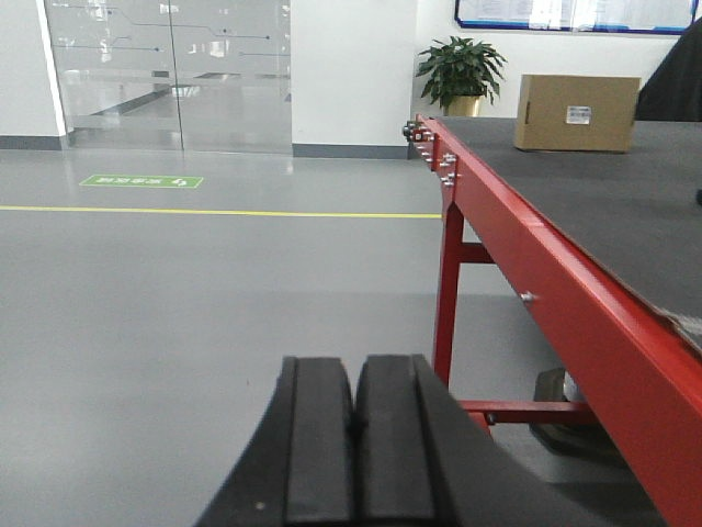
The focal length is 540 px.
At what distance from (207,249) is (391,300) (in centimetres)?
93.0

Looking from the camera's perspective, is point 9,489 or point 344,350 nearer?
point 9,489

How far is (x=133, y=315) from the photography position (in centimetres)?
194.2

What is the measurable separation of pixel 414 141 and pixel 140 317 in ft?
3.724

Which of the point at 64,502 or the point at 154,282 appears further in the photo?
the point at 154,282

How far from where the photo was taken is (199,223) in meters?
2.832

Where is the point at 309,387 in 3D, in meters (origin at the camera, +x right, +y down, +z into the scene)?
(-0.008, 0.028, 0.109)

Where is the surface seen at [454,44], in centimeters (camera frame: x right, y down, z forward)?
(76.0, -149.7, 408.6)

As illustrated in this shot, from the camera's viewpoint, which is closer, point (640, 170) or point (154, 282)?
point (640, 170)

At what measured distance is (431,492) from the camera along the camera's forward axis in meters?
0.088

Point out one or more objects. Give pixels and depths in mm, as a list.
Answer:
- brown cardboard package (578, 113): 1135 mm
- red-framed table (516, 235): 741 mm

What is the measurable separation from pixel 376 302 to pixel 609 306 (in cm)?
159.9

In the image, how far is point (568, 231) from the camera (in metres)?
0.677

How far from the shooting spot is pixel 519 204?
31.33 inches

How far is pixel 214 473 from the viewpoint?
50.53 inches

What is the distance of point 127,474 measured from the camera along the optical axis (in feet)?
4.181

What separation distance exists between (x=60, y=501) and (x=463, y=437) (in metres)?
1.389

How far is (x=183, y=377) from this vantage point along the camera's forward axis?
5.312 ft
